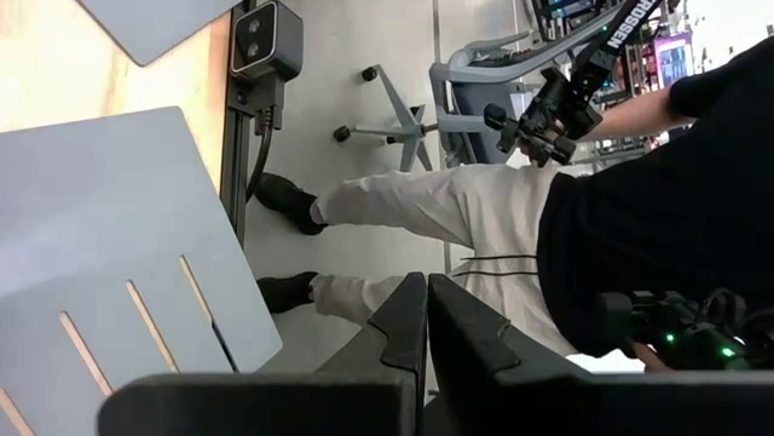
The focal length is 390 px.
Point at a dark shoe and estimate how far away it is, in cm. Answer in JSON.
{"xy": [283, 291], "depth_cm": 123.1}
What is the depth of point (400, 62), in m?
2.063
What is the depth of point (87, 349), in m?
0.197
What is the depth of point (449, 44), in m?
2.575
